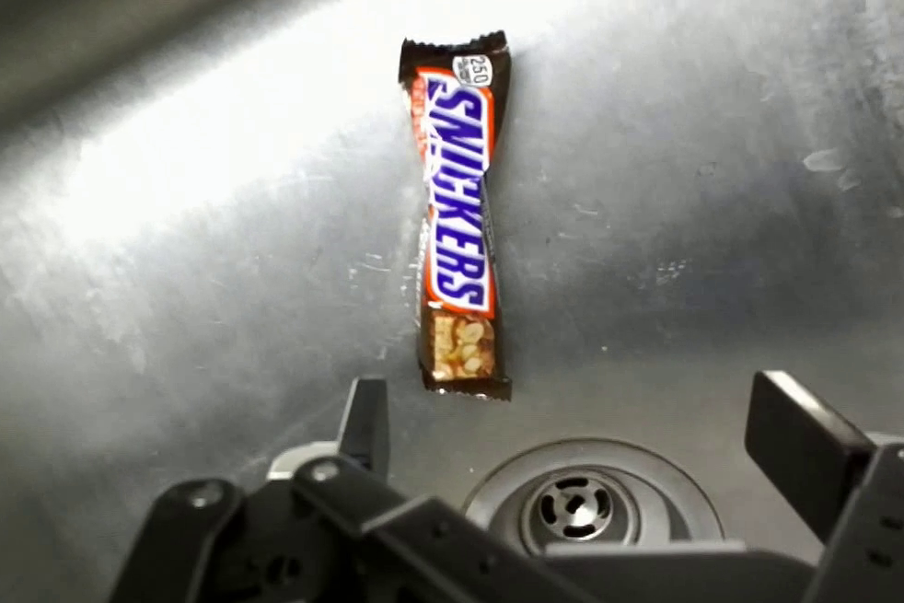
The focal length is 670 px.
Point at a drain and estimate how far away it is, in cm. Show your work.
Position in the image: (588, 491)
Edge pixels: (468, 504), (695, 484)
Span in pixels = √((695 - 468)² + (504 - 484)²) = 228 px
Physical span ≈ 9.4 cm
Distance = focal length · physical span / span in pixels = 670 · 9.4 / 228 = 27.6 cm
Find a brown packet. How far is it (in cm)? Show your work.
Position in the image: (454, 76)
Edge pixels: (454, 45), (454, 391)
Span in pixels = 391 - 45 = 346 px
Physical span ≈ 11.8 cm
Distance = focal length · physical span / span in pixels = 670 · 11.8 / 346 = 22.8 cm
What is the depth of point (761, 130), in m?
0.233
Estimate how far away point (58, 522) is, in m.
0.267
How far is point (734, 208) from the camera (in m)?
0.241
